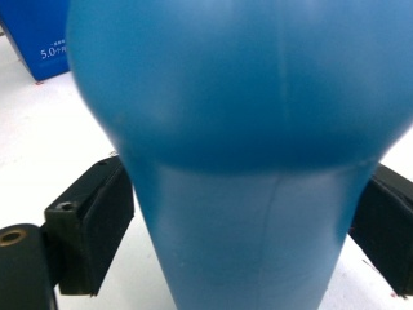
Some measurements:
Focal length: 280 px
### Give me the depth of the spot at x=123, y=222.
9.0 cm

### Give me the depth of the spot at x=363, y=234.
8.6 cm

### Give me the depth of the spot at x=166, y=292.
16.6 cm

